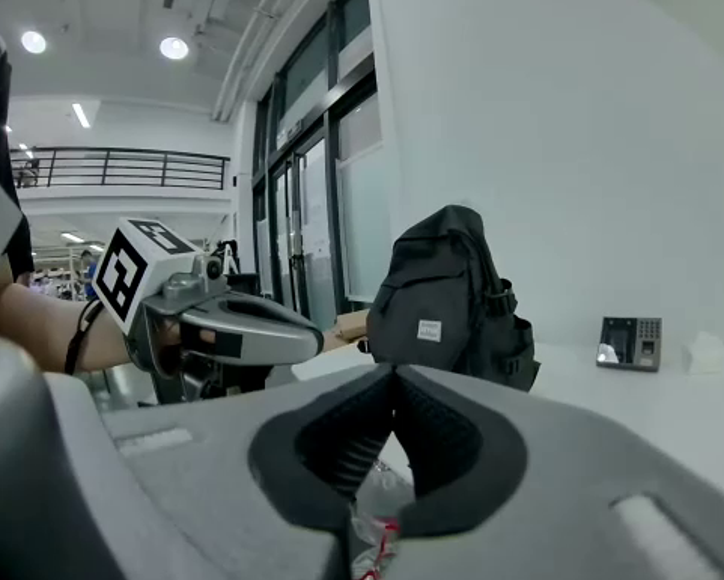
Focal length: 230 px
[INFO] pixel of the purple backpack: Can't see any purple backpack
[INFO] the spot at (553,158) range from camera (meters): 0.5
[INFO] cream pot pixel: No cream pot in view
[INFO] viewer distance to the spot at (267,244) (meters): 3.3
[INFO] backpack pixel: (444,296)
